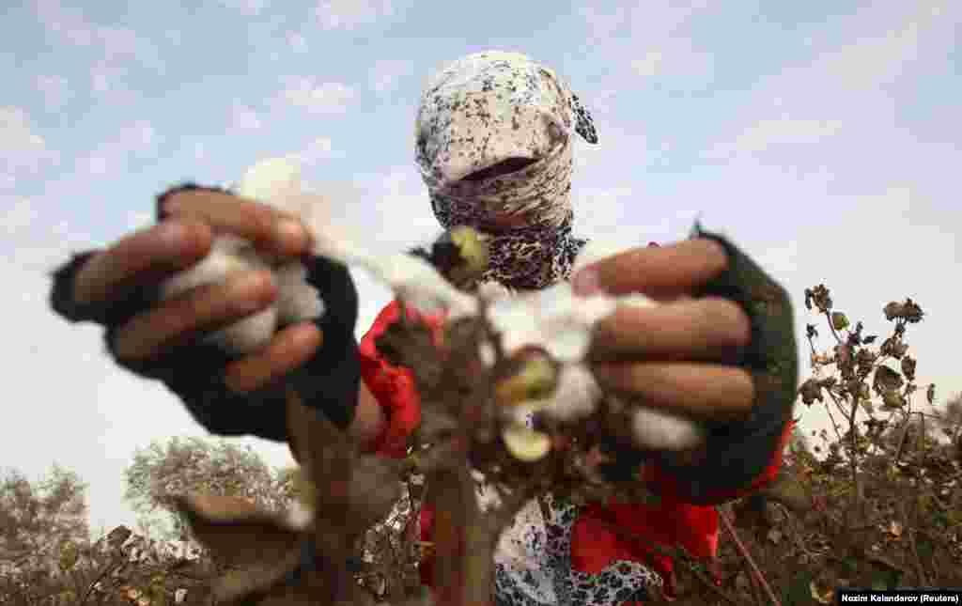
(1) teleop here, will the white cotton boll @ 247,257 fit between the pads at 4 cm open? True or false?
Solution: False
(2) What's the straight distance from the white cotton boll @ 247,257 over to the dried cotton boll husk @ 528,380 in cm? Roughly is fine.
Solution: 12
